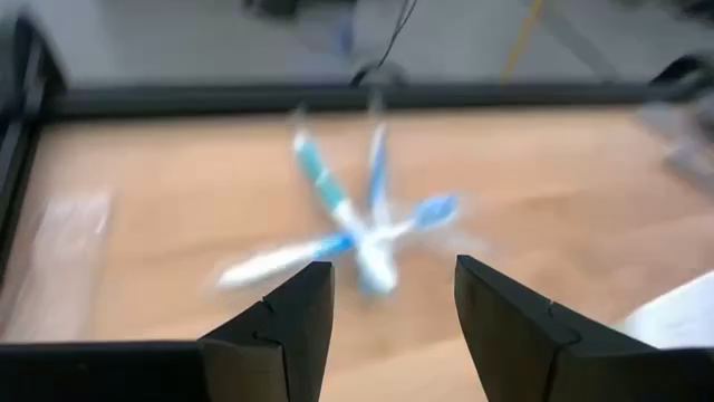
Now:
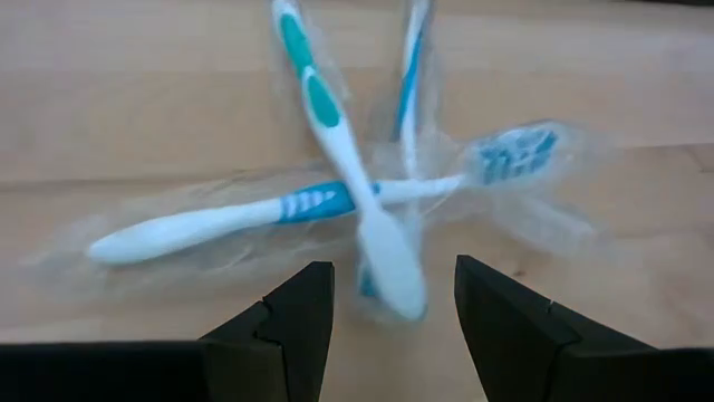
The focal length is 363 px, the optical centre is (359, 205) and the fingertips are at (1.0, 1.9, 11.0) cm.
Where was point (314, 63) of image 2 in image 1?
[324, 170]
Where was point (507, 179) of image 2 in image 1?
[433, 222]
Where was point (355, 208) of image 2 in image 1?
[353, 246]
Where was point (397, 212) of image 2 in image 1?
[379, 245]
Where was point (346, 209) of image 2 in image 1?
[348, 245]
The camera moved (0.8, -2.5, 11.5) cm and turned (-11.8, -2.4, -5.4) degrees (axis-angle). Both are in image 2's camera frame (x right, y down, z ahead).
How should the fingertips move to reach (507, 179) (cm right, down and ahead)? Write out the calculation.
Same point in image 1: (433, 222)
Lens distortion: small
Corrected for the turn = (433, 222) rotated by (11.8, 2.4, 5.4) degrees = (451, 154)
Parallax in x = 451 − 507 = -56 px
Pixels from centre = 451 − 359 = 92 px
Depth = (focal length × move right − pixels from centre × move ahead) / parallax = (363 × 0.8 − 92 × 11.5) / (-56) = (290.4 − 1058) / (-56) = -767.6 / (-56) = 13.7 cm
Right of the camera = (x − centre x) × depth / focal length = (507 − 359) × 13.7 / 363 = 5.6 cm
Down from the camera = (y − centre y) × depth / focal length = (179 − 205) × 13.7 / 363 = -1.0 cm
Offset = (right, down, depth) − fingertips = (5.6, -1.0, 13.7) − (1.0, 1.9, 11.0) = (4.6, -2.9, 2.7) cm
Between the fingers? no
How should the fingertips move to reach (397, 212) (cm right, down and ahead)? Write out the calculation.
Same point in image 1: (379, 245)
Lens distortion: small
Corrected for the turn = (379, 245) rotated by (11.8, 2.4, 5.4) degrees = (394, 173)
Parallax in y = 173 − 212 = -39 px
Pixels from centre = 173 − 205 = -32 px
Depth = (focal length × move down − pixels from centre × move ahead) / parallax = (363 × (-2.5) − (-32) × 11.5) / (-39) = (-907.5 − (-368)) / (-39) = -539.5 / (-39) = 13.8 cm
Right of the camera = (x − centre x) × depth / focal length = (397 − 359) × 13.8 / 363 = 1.4 cm
Down from the camera = (y − centre y) × depth / focal length = (212 − 205) × 13.8 / 363 = 0.3 cm
Offset = (right, down, depth) − fingertips = (1.4, 0.3, 13.8) − (1.0, 1.9, 11.0) = (0.4, -1.6, 2.8) cm
Between the fingers? no
